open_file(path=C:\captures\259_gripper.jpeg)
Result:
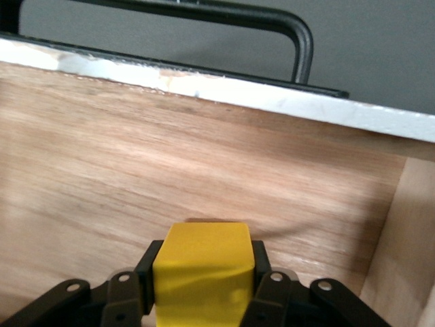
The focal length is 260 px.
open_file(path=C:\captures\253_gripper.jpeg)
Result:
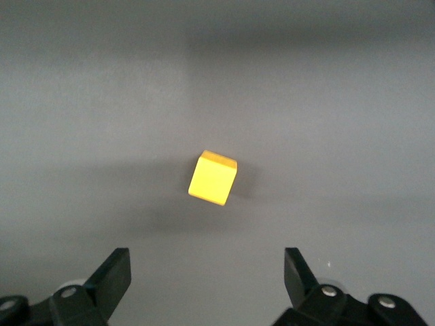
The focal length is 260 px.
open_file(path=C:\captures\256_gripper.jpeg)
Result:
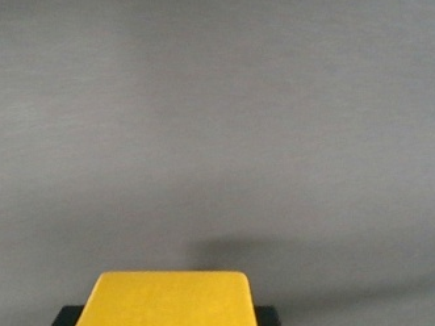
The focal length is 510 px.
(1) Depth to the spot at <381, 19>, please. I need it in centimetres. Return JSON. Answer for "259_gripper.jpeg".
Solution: {"estimate_cm": 22.6}
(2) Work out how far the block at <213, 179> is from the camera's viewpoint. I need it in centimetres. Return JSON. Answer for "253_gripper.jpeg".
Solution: {"estimate_cm": 33.0}
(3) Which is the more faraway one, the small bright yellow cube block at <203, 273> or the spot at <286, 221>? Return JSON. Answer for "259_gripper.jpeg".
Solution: {"estimate": "spot at <286, 221>"}
